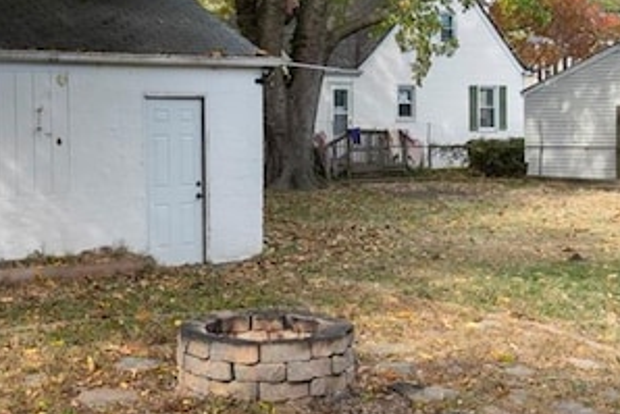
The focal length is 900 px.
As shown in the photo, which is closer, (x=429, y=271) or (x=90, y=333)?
(x=90, y=333)

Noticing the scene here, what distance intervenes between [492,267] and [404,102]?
830 inches

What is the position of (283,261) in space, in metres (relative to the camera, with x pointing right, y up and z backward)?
(-0.34, -0.67, -11.35)

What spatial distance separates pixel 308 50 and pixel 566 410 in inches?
574

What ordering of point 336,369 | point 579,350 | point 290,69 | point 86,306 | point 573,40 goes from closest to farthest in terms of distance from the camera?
point 336,369 < point 579,350 < point 86,306 < point 290,69 < point 573,40

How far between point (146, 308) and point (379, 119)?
903 inches

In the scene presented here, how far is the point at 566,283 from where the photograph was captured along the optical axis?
31.4 feet

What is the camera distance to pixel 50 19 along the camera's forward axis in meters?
10.4

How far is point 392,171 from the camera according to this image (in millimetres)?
27016

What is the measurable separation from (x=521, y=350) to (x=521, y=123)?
28.7 metres

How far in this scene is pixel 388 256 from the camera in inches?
451

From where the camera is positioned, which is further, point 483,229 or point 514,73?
point 514,73

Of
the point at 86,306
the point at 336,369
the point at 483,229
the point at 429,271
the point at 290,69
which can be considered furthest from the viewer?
the point at 290,69

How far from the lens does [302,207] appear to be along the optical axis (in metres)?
16.9

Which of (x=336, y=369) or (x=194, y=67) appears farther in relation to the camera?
(x=194, y=67)

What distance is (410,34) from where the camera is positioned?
65.1ft

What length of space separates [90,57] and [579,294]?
222 inches

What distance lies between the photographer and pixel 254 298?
876 centimetres

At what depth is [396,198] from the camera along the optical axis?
19.0 metres

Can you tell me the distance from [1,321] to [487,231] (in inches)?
326

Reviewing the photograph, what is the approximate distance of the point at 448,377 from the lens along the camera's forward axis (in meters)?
6.04

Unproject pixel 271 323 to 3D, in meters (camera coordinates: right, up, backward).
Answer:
(-0.26, -0.76, -6.00)

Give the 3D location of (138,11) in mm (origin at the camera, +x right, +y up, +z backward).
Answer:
(-2251, 2573, -11593)
